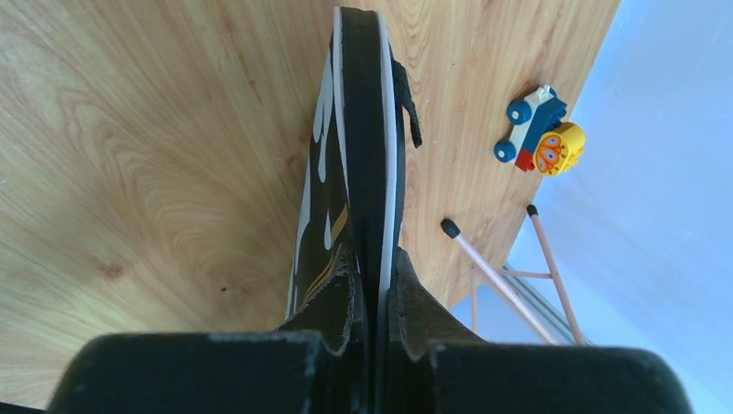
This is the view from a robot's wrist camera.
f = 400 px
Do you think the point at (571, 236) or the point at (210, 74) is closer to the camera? point at (210, 74)
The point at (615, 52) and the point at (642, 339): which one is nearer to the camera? point at (615, 52)
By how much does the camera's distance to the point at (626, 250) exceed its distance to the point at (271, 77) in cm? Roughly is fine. 46
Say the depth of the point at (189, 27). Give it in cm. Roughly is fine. 20
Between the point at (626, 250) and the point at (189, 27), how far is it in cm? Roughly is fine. 78
